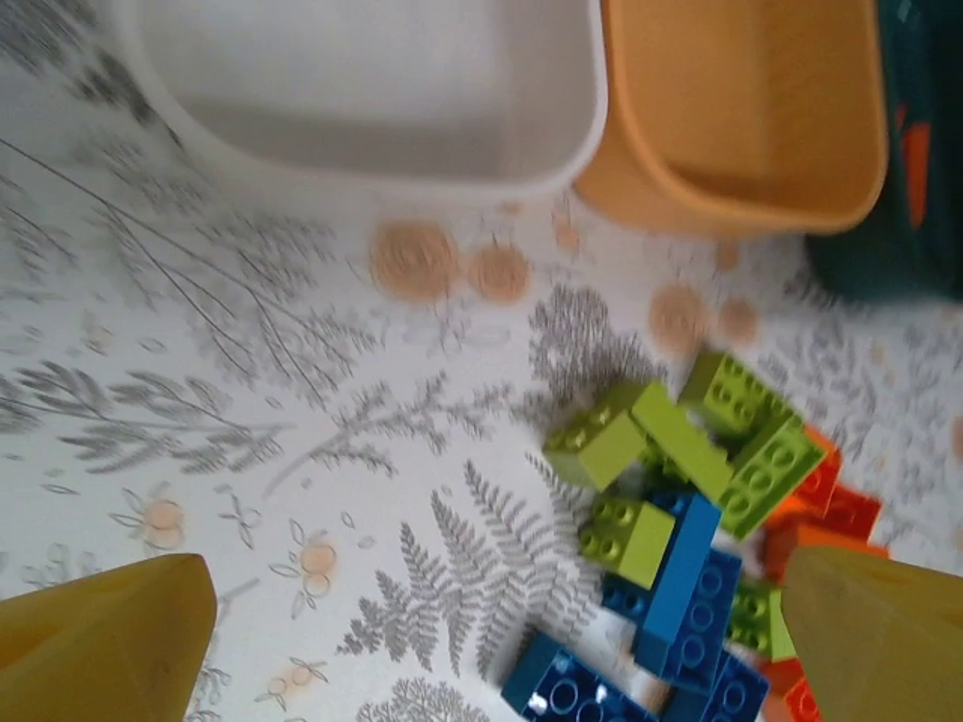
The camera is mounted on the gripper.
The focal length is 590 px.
<question>Which side of the image centre is crowded by the blue brick near (697, 647), left or right?</question>
<answer>right</answer>
<question>If my eyes are on the blue lego near (552, 688) and I'm where the camera is, should I glance right or left to spot the blue brick near (697, 647)?</question>
<answer>right</answer>
